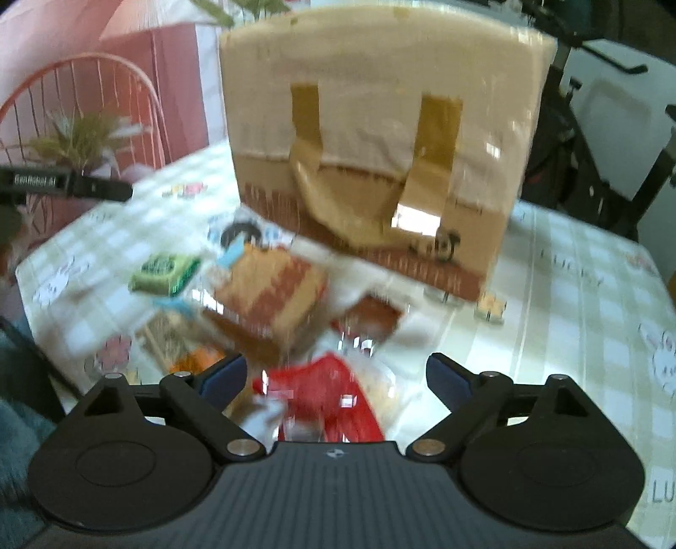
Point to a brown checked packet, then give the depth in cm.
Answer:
[275, 291], 21.0 cm

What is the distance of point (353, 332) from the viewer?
23.9 cm

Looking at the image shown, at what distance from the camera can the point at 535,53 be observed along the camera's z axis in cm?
11.9

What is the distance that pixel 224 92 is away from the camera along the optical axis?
26.9 cm

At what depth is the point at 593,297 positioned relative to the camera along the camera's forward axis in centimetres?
25.3

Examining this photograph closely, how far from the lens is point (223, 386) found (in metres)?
0.099

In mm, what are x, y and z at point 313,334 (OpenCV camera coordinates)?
(-17, 43, 239)

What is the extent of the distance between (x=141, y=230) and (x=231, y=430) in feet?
1.340

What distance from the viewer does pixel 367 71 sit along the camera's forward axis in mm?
183

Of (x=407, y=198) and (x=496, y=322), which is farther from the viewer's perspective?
(x=496, y=322)

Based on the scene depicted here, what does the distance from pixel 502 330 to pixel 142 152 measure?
2.301 feet

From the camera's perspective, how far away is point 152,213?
1.332 feet

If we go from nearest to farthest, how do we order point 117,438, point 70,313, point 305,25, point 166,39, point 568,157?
point 117,438, point 305,25, point 70,313, point 166,39, point 568,157

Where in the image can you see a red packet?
[330, 397]

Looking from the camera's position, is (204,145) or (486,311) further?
(204,145)

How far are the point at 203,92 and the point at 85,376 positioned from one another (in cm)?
64.8

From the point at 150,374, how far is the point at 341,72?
27.1 cm

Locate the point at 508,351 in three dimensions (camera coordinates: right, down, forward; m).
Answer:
(0.136, 0.057, 0.215)

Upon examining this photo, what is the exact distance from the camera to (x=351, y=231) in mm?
210
